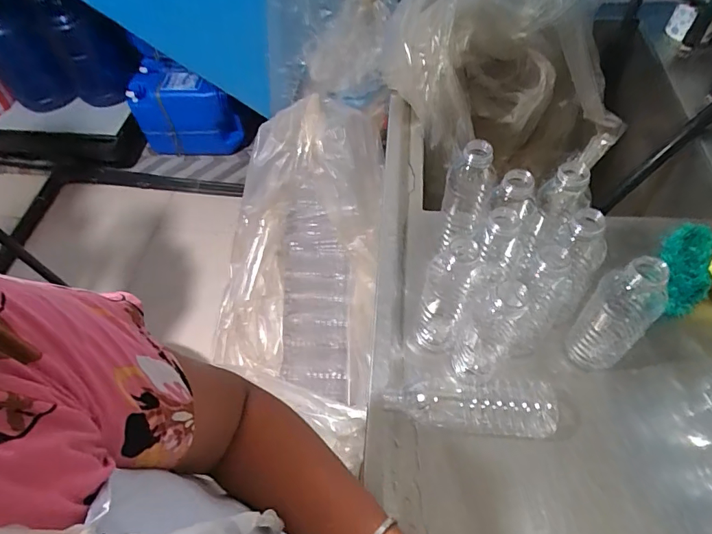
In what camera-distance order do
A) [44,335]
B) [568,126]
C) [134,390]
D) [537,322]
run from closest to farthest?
1. [44,335]
2. [134,390]
3. [537,322]
4. [568,126]

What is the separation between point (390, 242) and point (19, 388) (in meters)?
0.50

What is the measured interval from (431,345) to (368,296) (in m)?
0.33

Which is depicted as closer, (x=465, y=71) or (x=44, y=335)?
(x=44, y=335)

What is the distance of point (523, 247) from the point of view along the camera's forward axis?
529mm

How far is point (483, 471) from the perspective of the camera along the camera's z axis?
46.8 centimetres

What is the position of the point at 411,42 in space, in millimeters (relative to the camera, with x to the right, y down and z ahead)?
(90, -367, 739)

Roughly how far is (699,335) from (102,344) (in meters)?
0.63

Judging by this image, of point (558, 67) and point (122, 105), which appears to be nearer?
point (558, 67)

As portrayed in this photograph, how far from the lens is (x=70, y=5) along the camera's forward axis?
193.6 centimetres

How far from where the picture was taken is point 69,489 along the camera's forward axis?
0.19 metres

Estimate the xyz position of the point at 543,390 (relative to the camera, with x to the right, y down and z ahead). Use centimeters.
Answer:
(20.0, 13.2, 48.2)

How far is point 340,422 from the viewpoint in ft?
2.13

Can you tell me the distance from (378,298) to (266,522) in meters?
0.33

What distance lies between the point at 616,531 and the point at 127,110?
2.30 m

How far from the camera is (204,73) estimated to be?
5.750 feet

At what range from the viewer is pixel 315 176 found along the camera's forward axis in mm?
854

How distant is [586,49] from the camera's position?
0.86 metres

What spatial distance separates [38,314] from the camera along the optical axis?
20.7 cm

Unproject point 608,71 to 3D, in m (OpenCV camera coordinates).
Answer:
(0.535, -0.413, 0.958)

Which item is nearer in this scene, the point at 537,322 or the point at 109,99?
the point at 537,322

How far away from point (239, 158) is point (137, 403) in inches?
78.52

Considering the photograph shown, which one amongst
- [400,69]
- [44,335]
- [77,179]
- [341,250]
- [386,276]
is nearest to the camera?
[44,335]
